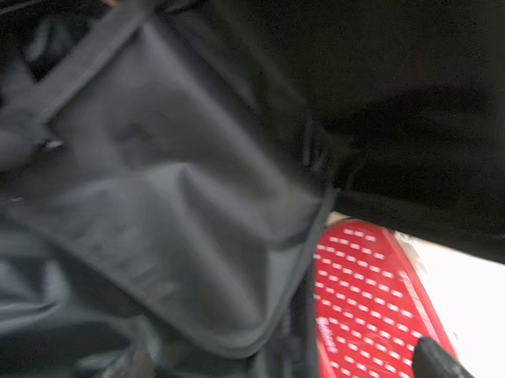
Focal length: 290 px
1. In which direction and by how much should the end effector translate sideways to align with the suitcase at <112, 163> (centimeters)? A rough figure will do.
left by 13 centimeters
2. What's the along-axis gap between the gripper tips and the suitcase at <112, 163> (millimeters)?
about 144 millimeters
